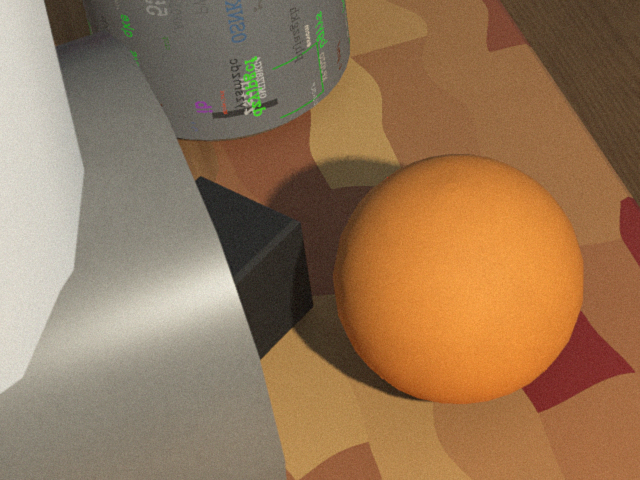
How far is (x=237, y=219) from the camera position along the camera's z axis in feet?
1.679

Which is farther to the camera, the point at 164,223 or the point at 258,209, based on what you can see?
the point at 258,209

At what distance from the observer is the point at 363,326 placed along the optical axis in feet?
1.555

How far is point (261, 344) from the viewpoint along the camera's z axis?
51.8cm

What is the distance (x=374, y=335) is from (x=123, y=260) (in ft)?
0.636

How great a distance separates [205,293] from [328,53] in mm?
308

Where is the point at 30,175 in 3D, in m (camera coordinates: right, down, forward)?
(-0.041, -0.009, 0.262)

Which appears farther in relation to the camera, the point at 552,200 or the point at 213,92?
the point at 213,92

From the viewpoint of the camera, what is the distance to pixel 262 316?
51.3 cm

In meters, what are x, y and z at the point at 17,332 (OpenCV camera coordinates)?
(-0.045, 0.014, 0.275)

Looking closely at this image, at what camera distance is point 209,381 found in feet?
0.945

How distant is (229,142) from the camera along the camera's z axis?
23.32 inches

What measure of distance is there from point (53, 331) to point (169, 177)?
0.100ft

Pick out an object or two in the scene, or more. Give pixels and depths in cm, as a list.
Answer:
- ball [458, 279]: 45.8 cm

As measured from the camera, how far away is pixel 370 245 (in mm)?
470

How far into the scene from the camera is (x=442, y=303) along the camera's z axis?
0.459m

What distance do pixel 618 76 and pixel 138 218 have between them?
1329 mm

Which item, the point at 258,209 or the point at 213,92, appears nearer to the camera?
the point at 258,209
